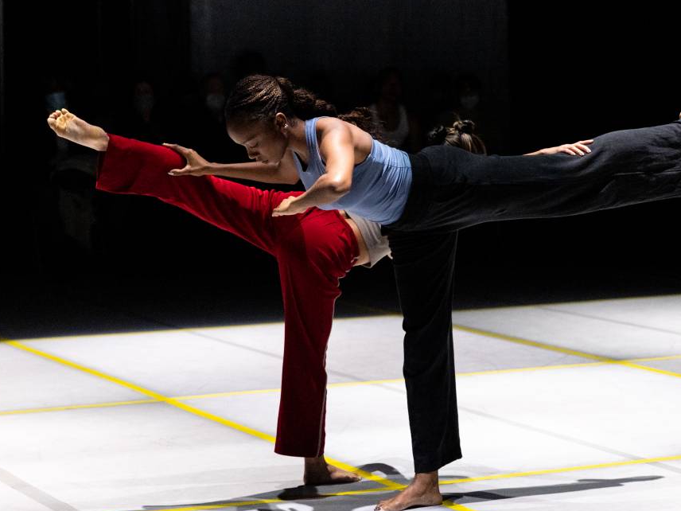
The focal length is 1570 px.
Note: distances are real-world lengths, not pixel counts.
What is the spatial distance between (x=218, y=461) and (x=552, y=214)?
4.79 feet

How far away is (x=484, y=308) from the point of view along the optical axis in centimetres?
926

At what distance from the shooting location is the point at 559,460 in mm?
5423

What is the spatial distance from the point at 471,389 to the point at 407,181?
2.29m

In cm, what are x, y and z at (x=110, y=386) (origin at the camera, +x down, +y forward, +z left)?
(57, 686, 100)

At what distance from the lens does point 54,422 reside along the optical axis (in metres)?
6.11

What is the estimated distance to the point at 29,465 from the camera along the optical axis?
17.8 feet

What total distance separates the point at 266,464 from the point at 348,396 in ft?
3.91

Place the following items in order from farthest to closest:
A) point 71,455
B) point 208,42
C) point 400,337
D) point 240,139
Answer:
1. point 208,42
2. point 400,337
3. point 71,455
4. point 240,139

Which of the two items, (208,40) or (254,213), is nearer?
(254,213)

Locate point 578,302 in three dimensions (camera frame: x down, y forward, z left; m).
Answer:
(0.28, 9.49, -1.44)

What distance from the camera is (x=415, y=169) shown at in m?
4.61

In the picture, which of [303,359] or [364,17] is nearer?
[303,359]

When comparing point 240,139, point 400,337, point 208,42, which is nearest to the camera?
point 240,139

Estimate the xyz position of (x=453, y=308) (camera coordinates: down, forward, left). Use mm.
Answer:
(315, 9351, -675)

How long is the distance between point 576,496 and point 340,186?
137 centimetres

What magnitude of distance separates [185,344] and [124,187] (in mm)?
3331

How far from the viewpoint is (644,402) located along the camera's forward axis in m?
6.38

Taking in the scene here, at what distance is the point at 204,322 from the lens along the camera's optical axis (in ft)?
28.9

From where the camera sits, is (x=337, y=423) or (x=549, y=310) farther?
(x=549, y=310)

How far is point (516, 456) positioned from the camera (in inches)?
216

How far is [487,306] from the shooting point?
936cm

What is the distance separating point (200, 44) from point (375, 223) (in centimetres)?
715
